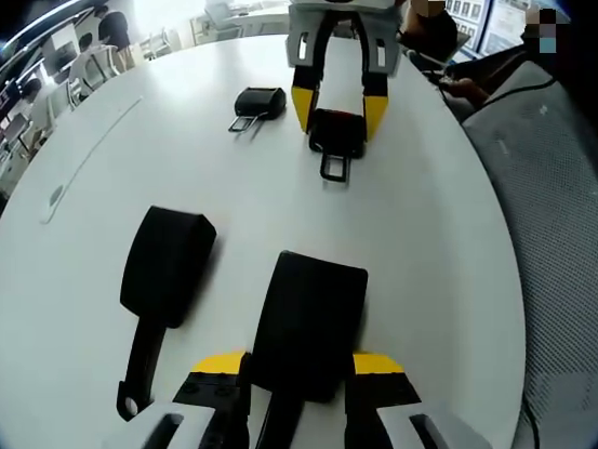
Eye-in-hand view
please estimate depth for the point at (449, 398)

9.6 centimetres

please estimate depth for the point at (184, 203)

17.6 centimetres

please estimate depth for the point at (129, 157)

21.7 centimetres

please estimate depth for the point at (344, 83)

29.6 centimetres

